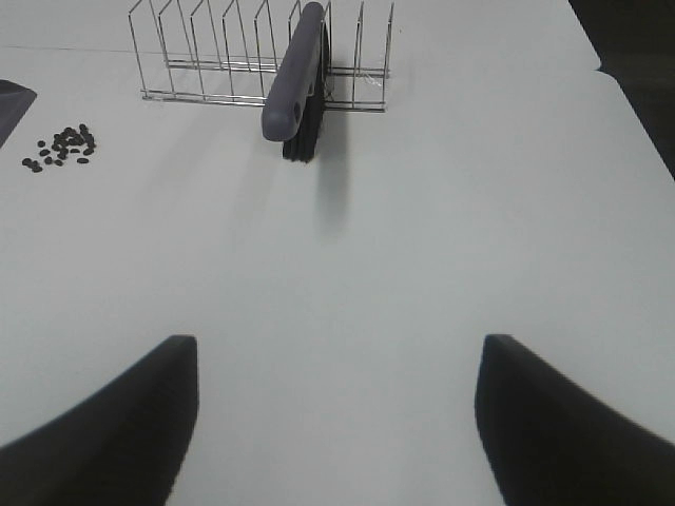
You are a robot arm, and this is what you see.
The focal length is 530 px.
(1) Can you see a brush? True or false?
Solution: True
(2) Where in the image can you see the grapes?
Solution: I don't see the grapes anywhere in the frame.
